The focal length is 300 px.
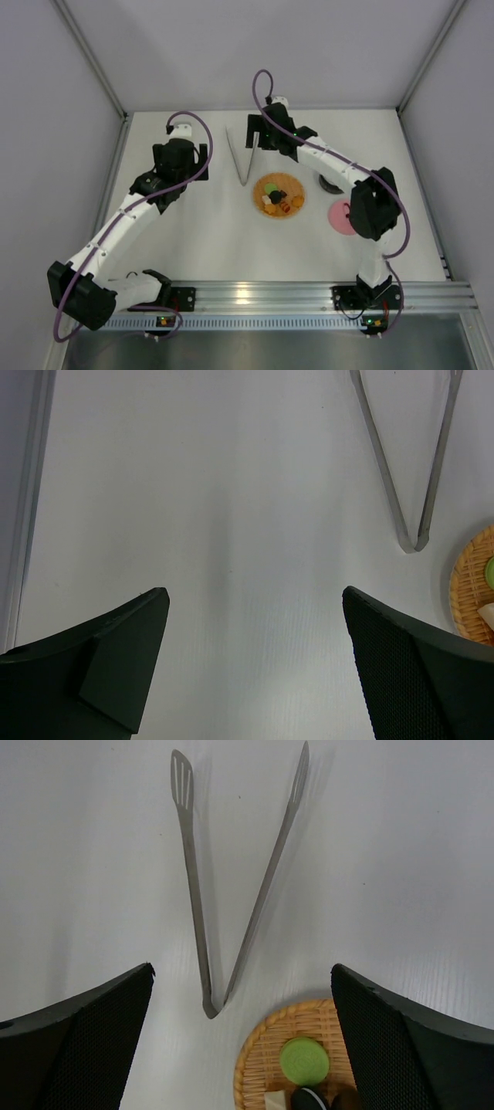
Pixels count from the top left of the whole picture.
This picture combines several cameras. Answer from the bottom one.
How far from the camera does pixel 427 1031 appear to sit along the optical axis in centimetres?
7.3

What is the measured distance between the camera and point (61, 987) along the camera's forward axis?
0.373m

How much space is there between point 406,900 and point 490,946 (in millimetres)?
75

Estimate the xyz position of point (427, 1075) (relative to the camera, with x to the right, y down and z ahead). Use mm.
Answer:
(43, 35, 71)

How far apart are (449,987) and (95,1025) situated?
0.911 feet

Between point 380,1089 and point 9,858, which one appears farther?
point 9,858

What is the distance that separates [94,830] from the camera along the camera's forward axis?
1.193ft

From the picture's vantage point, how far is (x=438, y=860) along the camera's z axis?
263mm

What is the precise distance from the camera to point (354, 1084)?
0.889 ft

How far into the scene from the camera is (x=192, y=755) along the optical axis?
0.330 meters

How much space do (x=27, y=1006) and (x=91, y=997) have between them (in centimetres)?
38.2

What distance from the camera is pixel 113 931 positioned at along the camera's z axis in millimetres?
353

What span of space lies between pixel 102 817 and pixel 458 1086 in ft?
1.330

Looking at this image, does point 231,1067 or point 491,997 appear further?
point 231,1067

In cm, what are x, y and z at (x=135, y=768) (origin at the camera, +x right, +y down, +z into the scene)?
(-13.0, -18.7, 35.0)

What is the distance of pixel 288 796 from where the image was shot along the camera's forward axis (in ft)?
0.983

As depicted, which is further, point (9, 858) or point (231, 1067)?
point (9, 858)
